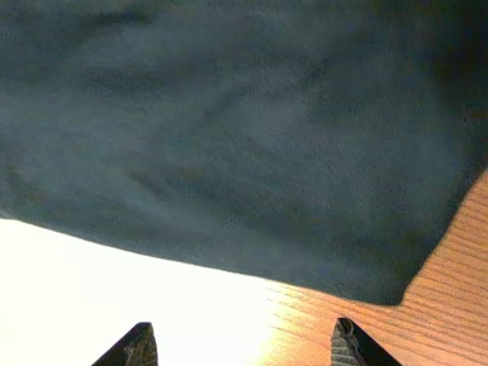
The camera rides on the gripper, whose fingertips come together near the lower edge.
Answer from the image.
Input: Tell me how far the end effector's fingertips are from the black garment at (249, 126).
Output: 107 mm.
